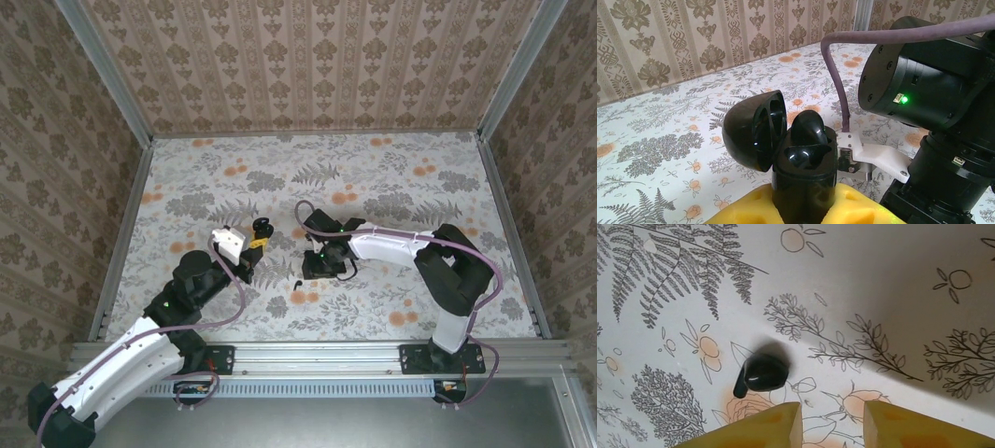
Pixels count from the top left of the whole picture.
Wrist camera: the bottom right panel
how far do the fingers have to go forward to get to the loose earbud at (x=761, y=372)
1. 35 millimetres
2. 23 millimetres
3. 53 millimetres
2.

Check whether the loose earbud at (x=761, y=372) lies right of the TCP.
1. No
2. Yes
1.

